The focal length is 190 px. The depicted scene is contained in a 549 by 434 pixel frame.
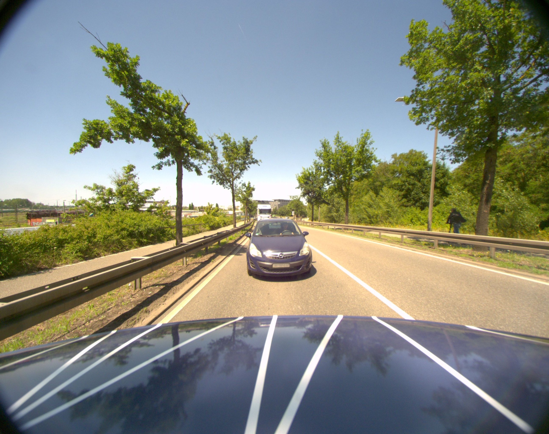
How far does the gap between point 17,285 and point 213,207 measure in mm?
35549

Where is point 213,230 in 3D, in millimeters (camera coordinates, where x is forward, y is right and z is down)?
(21648, -6964, 1239)

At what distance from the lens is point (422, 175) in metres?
28.0

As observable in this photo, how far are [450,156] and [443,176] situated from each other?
25590mm

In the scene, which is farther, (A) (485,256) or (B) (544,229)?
(B) (544,229)

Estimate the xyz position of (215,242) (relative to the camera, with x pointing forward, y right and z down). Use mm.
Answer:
(8041, -2498, 953)

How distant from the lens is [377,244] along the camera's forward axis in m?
10.4

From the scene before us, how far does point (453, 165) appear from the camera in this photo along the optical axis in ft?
25.5

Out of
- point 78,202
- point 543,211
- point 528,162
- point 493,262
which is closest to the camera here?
point 493,262

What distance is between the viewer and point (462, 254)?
7169 mm

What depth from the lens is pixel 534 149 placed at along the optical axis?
15367 mm

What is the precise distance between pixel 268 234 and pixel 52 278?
5938 millimetres

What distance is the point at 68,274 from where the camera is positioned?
213 inches

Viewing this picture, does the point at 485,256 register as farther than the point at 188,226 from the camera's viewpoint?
No

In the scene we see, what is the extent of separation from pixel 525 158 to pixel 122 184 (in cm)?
2971

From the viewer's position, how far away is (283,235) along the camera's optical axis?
608 cm

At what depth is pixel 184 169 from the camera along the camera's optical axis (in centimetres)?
685

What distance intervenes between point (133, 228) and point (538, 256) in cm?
1451

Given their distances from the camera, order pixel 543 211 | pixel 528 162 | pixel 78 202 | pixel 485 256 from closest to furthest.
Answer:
pixel 485 256, pixel 78 202, pixel 543 211, pixel 528 162

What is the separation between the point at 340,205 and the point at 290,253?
32727mm

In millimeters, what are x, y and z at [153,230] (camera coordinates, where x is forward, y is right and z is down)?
(10324, -6516, 595)

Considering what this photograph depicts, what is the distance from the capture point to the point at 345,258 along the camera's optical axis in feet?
24.2

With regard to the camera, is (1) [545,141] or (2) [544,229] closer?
(2) [544,229]
